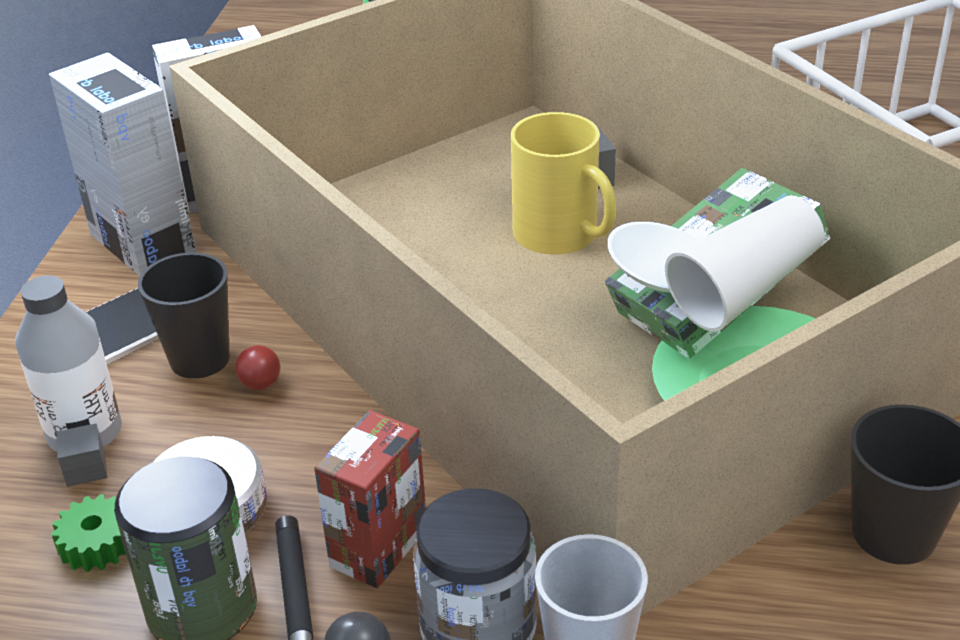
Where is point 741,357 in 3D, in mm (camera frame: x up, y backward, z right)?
(-30, -1054, 211)

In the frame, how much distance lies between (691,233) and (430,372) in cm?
27.9

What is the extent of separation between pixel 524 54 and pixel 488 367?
59.8 cm

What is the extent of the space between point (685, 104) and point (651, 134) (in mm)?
66

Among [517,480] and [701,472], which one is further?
[517,480]

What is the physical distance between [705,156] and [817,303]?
0.588 feet

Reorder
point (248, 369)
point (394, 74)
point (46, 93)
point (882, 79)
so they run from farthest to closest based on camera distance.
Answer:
point (46, 93) → point (882, 79) → point (394, 74) → point (248, 369)

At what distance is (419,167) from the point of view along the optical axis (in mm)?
1309

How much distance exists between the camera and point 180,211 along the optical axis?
1.17 metres

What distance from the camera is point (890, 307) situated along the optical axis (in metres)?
0.85

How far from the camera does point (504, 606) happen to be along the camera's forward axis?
2.600ft

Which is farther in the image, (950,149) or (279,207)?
(950,149)

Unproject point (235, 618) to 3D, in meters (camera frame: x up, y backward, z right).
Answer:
(-0.193, -0.846, -0.158)

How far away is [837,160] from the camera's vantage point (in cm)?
106.1

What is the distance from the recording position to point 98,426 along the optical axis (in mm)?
991

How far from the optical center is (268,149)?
3.338 feet

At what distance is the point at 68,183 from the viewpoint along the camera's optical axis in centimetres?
261.1
